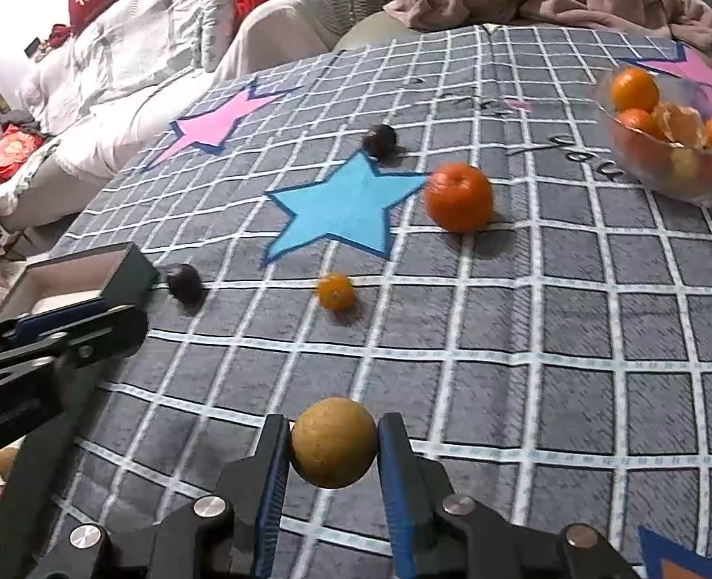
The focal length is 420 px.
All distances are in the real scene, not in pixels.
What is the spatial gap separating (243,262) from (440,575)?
0.784 feet

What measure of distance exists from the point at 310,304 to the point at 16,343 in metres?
0.154

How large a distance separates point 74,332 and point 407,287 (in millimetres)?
158

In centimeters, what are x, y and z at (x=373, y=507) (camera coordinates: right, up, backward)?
(0.8, -8.3, -14.4)

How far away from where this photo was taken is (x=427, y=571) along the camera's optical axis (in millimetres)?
58

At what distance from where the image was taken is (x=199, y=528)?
0.063 m

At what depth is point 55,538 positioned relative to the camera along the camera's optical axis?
164mm

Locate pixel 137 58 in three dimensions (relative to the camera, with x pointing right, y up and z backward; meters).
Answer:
(-1.009, 1.126, -1.561)

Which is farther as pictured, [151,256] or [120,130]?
[120,130]

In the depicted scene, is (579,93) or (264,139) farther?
(264,139)

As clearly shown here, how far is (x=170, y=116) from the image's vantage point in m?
1.111

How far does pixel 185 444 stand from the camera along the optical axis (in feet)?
0.617

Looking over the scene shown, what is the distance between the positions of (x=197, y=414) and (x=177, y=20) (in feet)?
6.072

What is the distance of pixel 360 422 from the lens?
0.110 meters

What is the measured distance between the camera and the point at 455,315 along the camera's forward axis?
19.2 centimetres

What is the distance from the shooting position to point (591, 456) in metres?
0.130

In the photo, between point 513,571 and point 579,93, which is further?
point 579,93

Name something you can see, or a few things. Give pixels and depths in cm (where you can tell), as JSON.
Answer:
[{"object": "clear bowl", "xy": [680, 186]}, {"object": "blue star", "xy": [335, 210], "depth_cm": 27.7}, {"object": "small orange fruit", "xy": [336, 291], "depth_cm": 20.7}]
